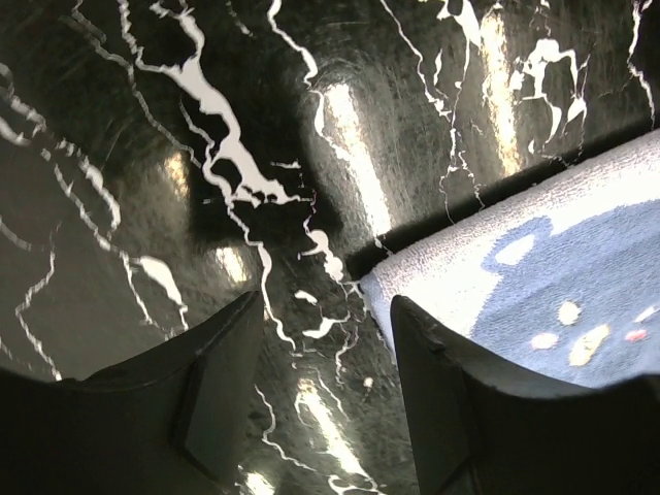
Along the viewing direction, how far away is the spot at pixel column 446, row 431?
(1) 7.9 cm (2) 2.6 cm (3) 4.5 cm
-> 1
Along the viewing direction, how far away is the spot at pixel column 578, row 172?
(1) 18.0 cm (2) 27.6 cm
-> 1
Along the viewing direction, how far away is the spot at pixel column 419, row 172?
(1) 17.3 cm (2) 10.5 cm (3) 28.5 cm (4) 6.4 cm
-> 1
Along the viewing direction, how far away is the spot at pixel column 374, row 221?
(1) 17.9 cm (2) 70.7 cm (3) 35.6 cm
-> 1
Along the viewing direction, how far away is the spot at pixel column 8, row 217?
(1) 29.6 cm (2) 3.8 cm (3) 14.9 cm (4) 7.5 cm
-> 3
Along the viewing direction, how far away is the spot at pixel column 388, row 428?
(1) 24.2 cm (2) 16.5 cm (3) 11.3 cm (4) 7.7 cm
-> 1
